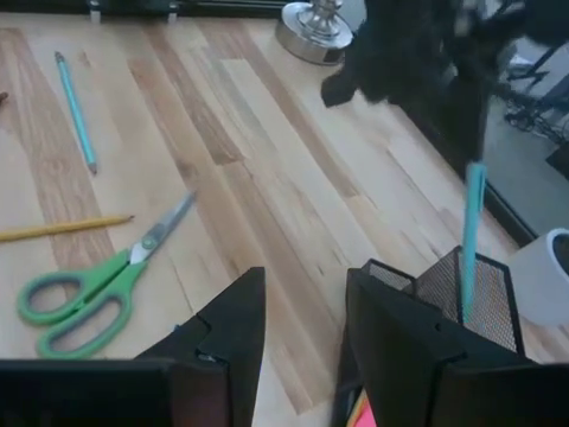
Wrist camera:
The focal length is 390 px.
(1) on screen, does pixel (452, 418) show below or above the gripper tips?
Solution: Below.
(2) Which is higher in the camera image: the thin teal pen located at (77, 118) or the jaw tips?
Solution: The thin teal pen located at (77, 118).
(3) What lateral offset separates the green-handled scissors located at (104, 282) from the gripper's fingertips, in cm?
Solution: Left 14.7 cm.
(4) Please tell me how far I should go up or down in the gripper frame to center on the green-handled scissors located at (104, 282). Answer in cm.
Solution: Down 10.7 cm.
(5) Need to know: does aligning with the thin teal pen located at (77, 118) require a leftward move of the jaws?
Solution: Yes.
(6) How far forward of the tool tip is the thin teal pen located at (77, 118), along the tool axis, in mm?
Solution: 320 mm.
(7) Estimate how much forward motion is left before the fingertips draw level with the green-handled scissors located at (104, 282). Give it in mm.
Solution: 180 mm.
